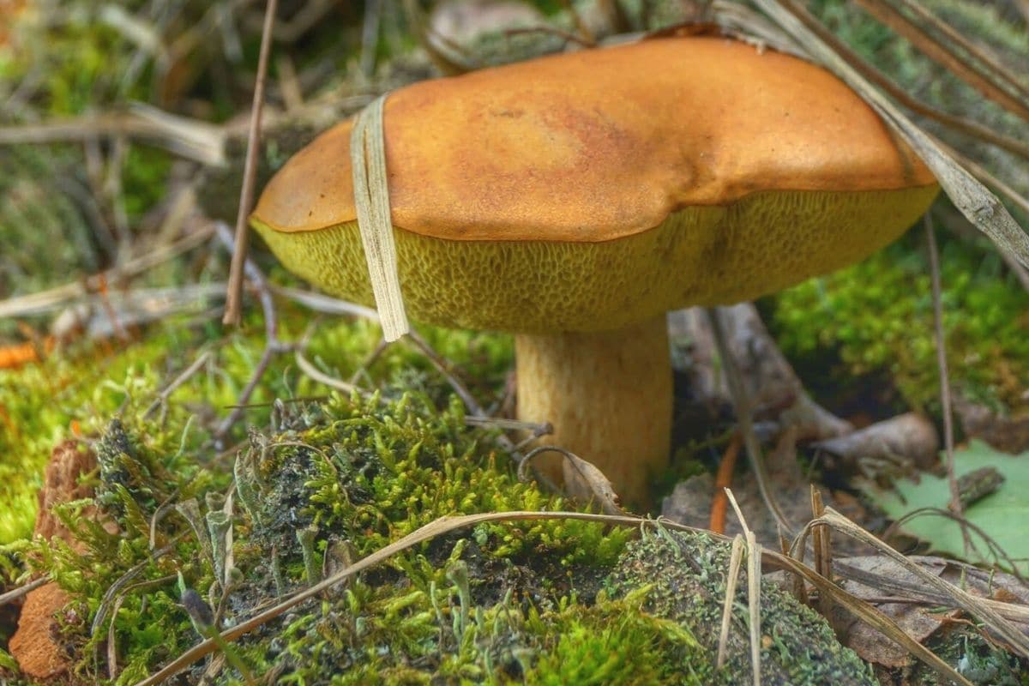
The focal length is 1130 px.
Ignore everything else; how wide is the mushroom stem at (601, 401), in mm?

22 millimeters

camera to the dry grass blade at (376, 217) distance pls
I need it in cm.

12.9 centimeters

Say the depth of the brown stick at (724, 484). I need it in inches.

6.5 inches

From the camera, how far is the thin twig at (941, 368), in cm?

16.3 centimeters

